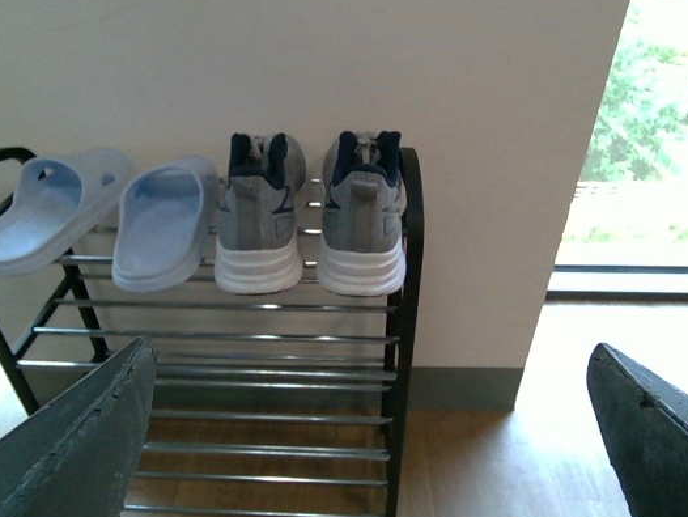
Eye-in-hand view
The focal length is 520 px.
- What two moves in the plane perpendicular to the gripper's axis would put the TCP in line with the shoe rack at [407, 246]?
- Right 0.058 meters; down 0.163 meters
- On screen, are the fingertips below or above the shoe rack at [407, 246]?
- Below
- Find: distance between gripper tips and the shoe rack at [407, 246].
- Approximately 0.359 meters
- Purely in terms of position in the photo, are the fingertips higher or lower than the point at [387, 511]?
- Higher
